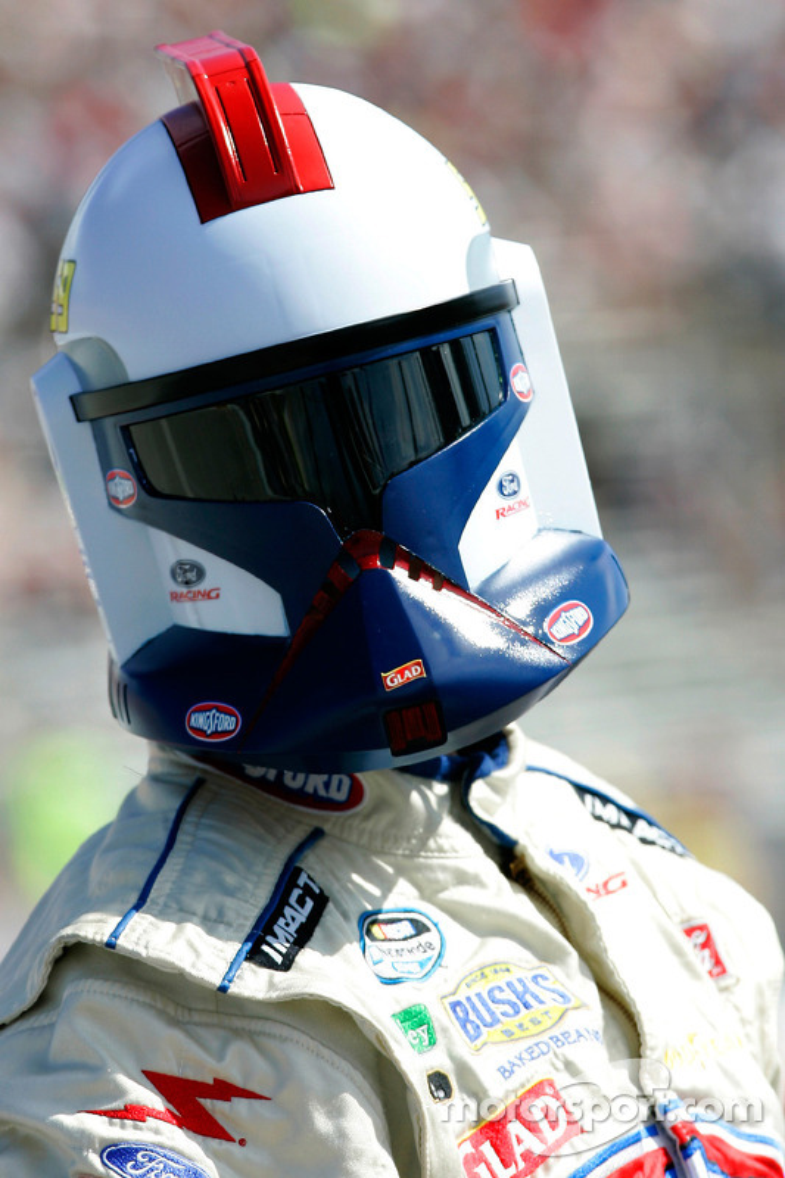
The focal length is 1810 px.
The distance between the camera and the red lightning bolt logo @ (184, 1105) comes out to 80.0 centimeters.
The z-distance from the camera to the dark visor @ (327, 432) is 89.1 centimeters.
The distance from the red fin on helmet @ (239, 128) to the red lightning bolt logo @ (184, 1105) is 47.8 centimeters.
Taking depth into account, the spot at (424, 912) and the dark visor @ (327, 432) are 24.5 centimeters apart.
